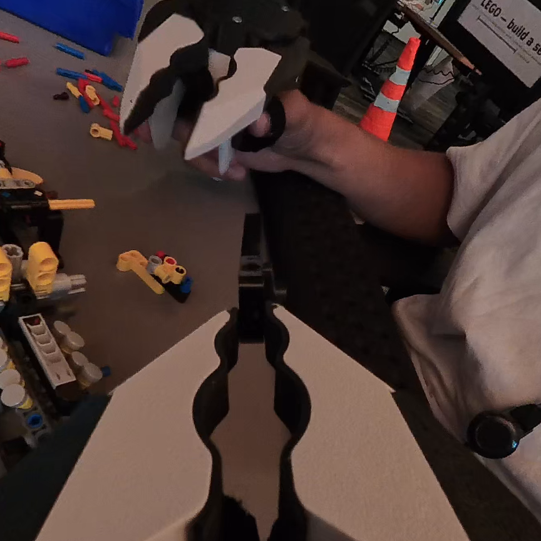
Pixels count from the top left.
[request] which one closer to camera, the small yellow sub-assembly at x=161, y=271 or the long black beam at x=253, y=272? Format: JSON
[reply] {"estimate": "long black beam"}
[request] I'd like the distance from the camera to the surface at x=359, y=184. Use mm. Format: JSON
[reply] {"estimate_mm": 451}
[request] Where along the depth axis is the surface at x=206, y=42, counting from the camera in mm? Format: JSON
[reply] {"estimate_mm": 286}
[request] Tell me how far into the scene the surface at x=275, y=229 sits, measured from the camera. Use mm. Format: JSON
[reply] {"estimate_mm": 369}
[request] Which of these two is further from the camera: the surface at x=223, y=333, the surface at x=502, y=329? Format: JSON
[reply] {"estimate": "surface at x=502, y=329"}
